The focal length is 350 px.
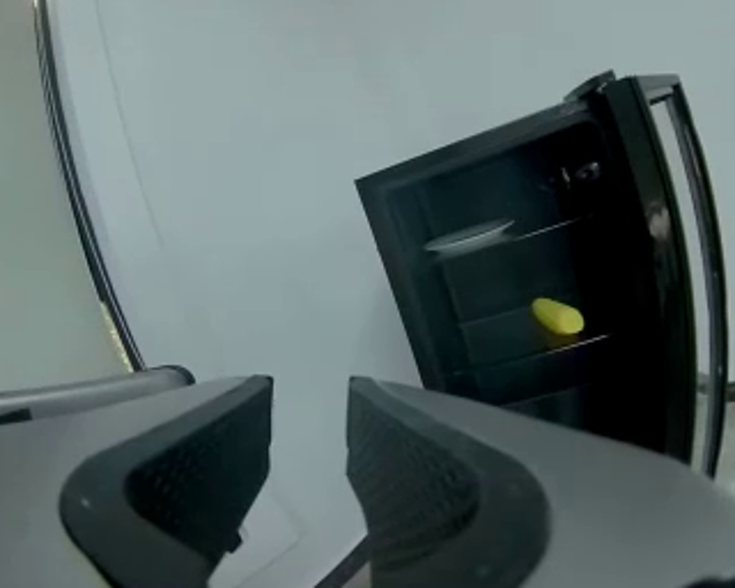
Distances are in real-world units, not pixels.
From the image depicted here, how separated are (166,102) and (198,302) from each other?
0.479 m

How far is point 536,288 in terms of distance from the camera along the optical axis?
0.788 meters

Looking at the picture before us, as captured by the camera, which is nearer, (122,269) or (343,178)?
(122,269)

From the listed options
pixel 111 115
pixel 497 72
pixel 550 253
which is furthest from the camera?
pixel 497 72

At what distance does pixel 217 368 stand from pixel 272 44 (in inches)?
37.05

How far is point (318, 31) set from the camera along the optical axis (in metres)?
0.990

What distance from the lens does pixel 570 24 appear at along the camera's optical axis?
73.6 centimetres

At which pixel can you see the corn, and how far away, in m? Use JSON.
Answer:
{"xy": [559, 315], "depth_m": 0.615}

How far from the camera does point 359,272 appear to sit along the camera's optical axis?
105.4cm

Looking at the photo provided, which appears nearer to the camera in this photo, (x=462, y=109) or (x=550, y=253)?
(x=550, y=253)

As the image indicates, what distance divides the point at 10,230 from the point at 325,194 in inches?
33.90

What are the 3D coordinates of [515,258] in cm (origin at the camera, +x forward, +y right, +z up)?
(77.7, 33.9, 7.2)

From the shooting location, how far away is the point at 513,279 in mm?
794

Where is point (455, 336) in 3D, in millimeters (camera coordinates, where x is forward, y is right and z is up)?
(804, 200, -99)

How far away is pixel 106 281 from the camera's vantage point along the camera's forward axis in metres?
0.684

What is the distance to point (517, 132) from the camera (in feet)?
1.404

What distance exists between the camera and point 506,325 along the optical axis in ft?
2.678
